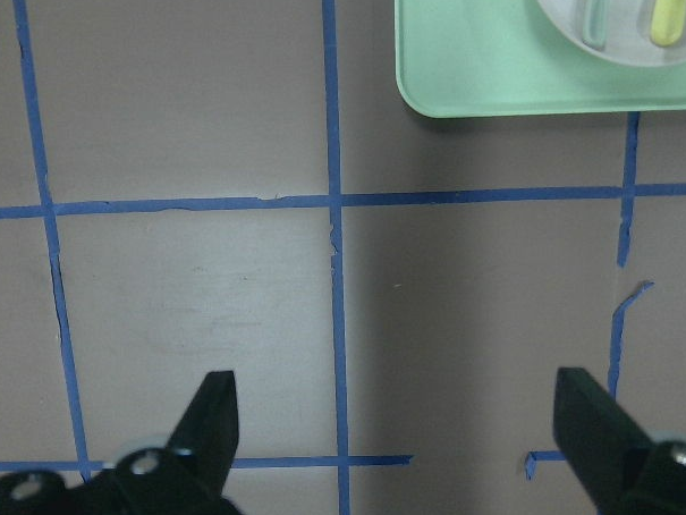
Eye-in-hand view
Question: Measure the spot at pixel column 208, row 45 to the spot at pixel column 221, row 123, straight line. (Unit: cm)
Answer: Approximately 6.0 centimetres.

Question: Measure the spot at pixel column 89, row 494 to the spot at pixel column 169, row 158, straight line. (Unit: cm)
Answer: Approximately 36.9 centimetres.

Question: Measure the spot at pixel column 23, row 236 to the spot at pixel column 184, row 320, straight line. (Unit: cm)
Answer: Approximately 15.1 centimetres.

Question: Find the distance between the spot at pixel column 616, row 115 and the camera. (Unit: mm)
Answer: Approximately 419 millimetres.

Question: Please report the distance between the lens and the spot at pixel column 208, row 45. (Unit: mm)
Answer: Approximately 418 millimetres.

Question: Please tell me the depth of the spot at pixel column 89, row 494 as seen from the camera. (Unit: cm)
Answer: Approximately 10.0 centimetres.

